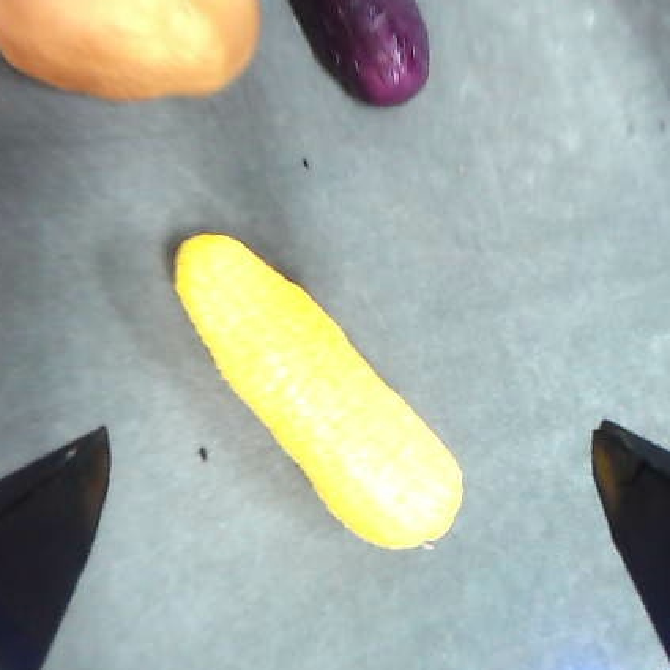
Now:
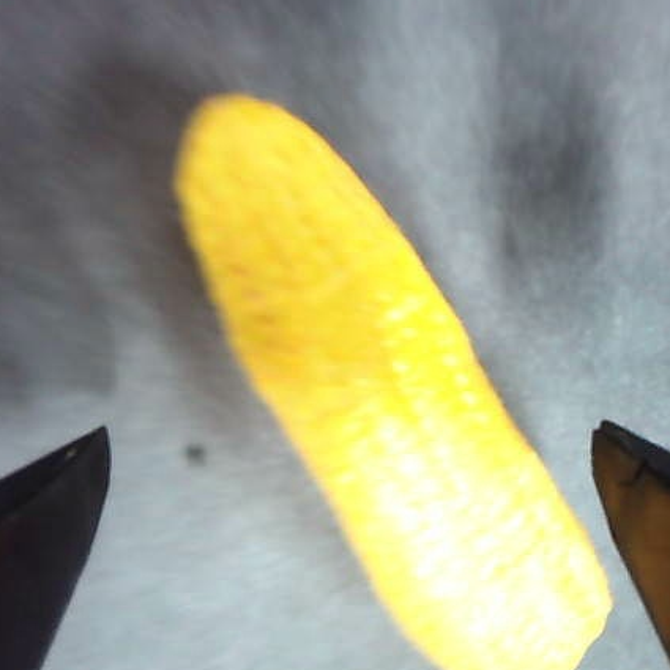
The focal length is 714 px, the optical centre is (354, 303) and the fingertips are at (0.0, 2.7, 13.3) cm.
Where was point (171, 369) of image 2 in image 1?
[180, 402]
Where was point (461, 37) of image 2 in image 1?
[305, 194]
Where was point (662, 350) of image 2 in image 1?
[466, 351]
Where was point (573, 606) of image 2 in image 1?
[439, 475]
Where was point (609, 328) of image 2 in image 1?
[430, 342]
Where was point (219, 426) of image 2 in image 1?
[214, 433]
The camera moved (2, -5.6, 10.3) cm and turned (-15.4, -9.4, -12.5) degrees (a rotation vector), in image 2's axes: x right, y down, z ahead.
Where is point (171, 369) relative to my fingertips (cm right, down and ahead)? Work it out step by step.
In image 1: (180, 402)
Lens distortion: small
Without the rotation = (180, 402) rotated by (15.4, 9.4, 12.5) degrees = (304, 183)
Shift in y = 183 − 369 = -186 px
Pixels from centre = 183 − 303 = -120 px
Depth = (focal length × move down − pixels from centre × move ahead) / shift = (714 × (-5.6) − (-120) × 10.3) / (-186) = (-3998.4 − (-1236)) / (-186) = -2762.4 / (-186) = 14.9 cm
Right of the camera = (x − centre x) × depth / focal length = (171 − 354) × 14.9 / 714 = -3.8 cm
Down from the camera = (y − centre y) × depth / focal length = (369 − 303) × 14.9 / 714 = 1.4 cm
Offset = (right, down, depth) − fingertips = (-3.8, 1.4, 14.9) − (0.0, 2.7, 13.3) = (-3.8, -1.3, 1.6) cm
Would closing now pinch that exact spot? no
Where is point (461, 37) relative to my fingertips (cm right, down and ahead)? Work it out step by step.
In image 1: (305, 194)
Lens distortion: small
Without the rotation = (305, 194) rotated by (15.4, 9.4, 12.5) degrees = (472, -12)
Shift in y = -12 − 37 = -49 px
Pixels from centre = -12 − 303 = -315 px
Depth = (focal length × move down − pixels from centre × move ahead) / shift = (714 × (-5.6) − (-315) × 10.3) / (-49) = (-3998.4 − (-3244.5)) / (-49) = -753.9 / (-49) = 15.4 cm
Right of the camera = (x − centre x) × depth / focal length = (461 − 354) × 15.4 / 714 = 2.3 cm
Down from the camera = (y − centre y) × depth / focal length = (37 − 303) × 15.4 / 714 = -5.7 cm
Offset = (right, down, depth) − fingertips = (2.3, -5.7, 15.4) − (0.0, 2.7, 13.3) = (2.3, -8.4, 2.1) cm
Would closing now pinch that exact spot? no
